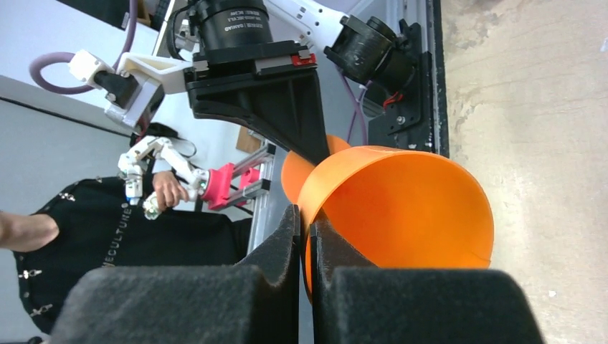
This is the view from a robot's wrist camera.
How far into the scene is the spot at (358, 313), counting from the camera?
A: 3.1 centimeters
B: 2.1 centimeters
Answer: A
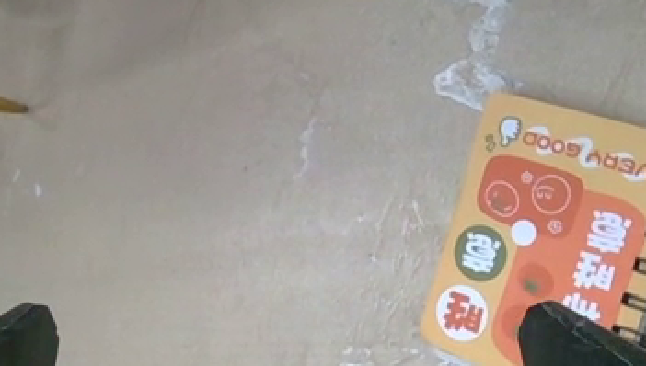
How far into the scene is the spot at (549, 50), counting from the camera?
A: 64.3 centimeters
B: 31.4 centimeters
C: 15.3 centimeters
Answer: B
